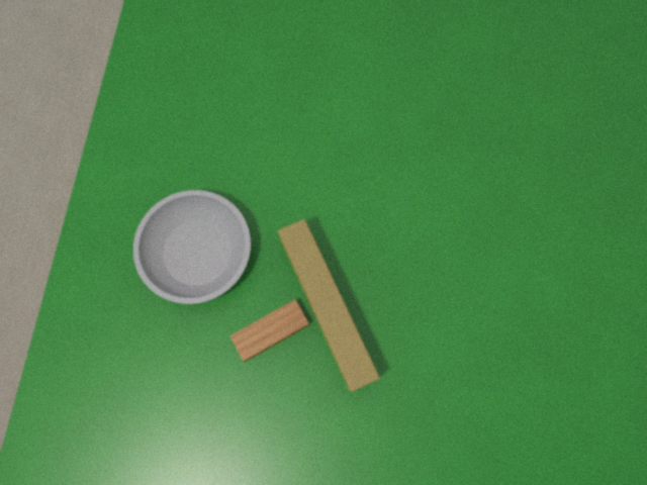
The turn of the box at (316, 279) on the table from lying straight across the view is 65°.
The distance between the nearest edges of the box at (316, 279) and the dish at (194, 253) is 2.4 cm.
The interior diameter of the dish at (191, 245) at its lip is 8.8 cm.
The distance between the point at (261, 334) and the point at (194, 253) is 9.5 cm.
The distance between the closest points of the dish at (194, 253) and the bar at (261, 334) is 3.3 cm.
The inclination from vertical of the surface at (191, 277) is 90°.
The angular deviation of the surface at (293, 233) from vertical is 90°.
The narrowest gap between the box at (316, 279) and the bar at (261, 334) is 0.8 cm.
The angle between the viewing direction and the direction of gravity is 15°.
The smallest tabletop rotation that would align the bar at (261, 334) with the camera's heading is 62°.
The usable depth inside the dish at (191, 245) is 2.2 cm.
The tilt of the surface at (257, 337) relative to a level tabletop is 0°.
